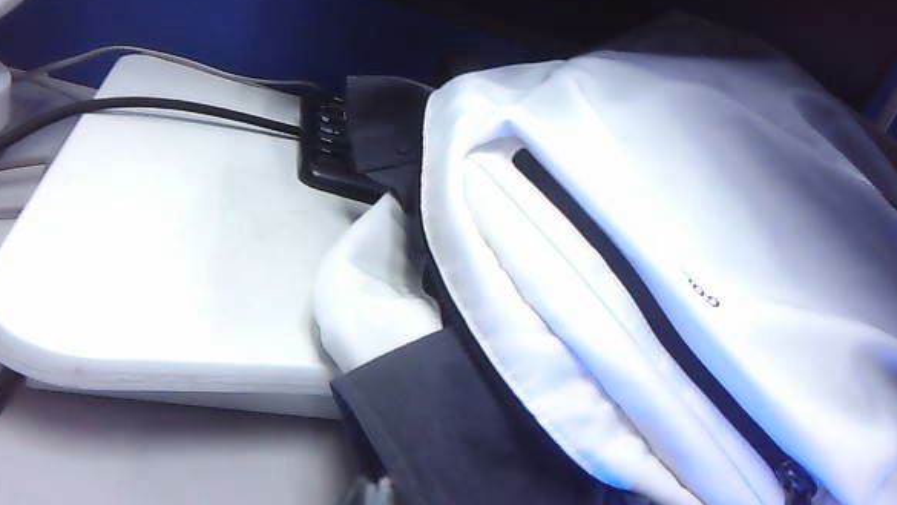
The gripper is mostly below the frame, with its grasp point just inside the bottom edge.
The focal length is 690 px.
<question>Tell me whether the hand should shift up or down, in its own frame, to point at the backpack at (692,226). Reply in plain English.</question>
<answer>In the gripper's own frame, pointing straight at the backpack at (692,226) requires the gripper to move down.</answer>
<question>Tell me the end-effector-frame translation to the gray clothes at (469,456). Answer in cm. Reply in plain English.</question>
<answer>In the end effector's own frame, reaching the gray clothes at (469,456) takes a move of 1.8 centimetres to the right, 13.6 centimetres down and 12.7 centimetres forward.</answer>
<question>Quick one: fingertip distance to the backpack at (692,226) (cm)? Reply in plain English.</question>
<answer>Measured from the fingertips, the backpack at (692,226) is 24.2 centimetres away.</answer>
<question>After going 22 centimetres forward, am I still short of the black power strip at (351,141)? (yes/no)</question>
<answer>yes</answer>
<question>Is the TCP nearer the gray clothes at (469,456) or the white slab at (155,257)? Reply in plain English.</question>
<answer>Of the gray clothes at (469,456) and the white slab at (155,257), the one the claw is nearest to is the gray clothes.</answer>
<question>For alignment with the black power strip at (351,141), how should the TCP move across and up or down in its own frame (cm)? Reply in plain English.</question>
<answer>Aligning the claw with the black power strip at (351,141) in the gripper's own frame takes 5.1 centimetres to the left and 9.0 centimetres down.</answer>
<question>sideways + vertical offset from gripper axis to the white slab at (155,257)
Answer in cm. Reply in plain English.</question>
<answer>The alignment correction needed for the white slab at (155,257) in the gripper's own frame is 13.9 centimetres to the left and 11.2 centimetres down.</answer>
